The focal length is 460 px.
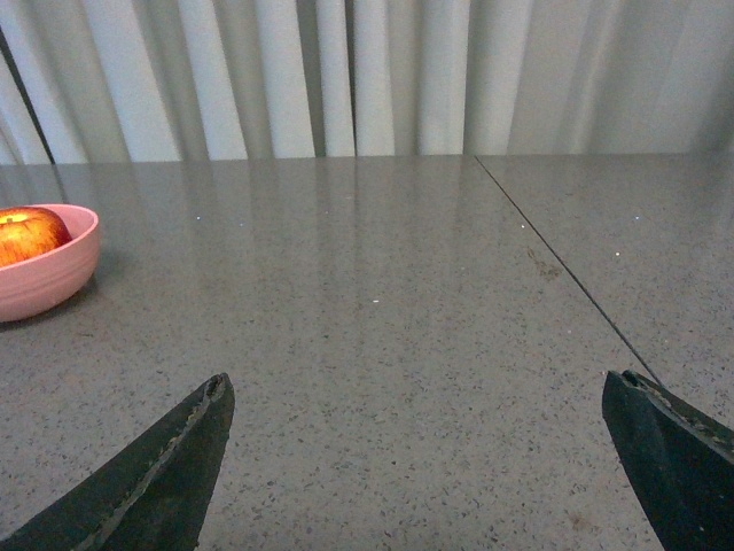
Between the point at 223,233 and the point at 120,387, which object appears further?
the point at 223,233

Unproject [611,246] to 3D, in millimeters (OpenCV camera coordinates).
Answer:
(235, -33, 437)

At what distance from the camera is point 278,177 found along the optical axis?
635mm

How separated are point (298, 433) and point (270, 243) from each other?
0.804 feet

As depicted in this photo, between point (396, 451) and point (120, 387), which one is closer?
point (396, 451)

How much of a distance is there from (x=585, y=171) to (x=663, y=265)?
0.283 m

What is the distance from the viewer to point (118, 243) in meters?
0.460

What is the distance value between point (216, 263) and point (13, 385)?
179 millimetres

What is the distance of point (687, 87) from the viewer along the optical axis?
2.289 feet

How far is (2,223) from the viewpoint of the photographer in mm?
343

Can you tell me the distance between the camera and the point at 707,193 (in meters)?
0.557

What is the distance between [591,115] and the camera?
2.404 feet

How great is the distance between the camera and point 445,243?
444 millimetres

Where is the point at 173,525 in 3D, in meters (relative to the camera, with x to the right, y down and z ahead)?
(-0.033, 0.041, 0.076)

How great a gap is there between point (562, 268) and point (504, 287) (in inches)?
2.63

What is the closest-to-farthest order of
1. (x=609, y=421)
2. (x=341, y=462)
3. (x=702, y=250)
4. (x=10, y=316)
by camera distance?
(x=609, y=421)
(x=341, y=462)
(x=10, y=316)
(x=702, y=250)

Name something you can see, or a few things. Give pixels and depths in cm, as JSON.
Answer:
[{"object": "bowl", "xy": [40, 281], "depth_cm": 31.4}]

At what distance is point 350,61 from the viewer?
0.676 metres
